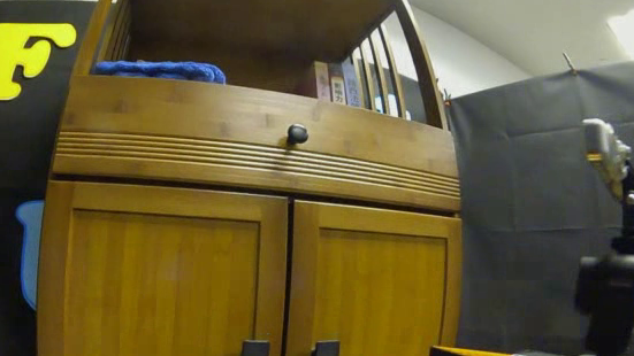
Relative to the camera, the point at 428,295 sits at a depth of 0.486m.
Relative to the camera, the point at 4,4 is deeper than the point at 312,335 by 0.343m.
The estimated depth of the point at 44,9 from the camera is 0.819m.
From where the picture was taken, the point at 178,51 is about 0.896m away.
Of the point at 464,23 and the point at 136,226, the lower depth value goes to the point at 136,226.
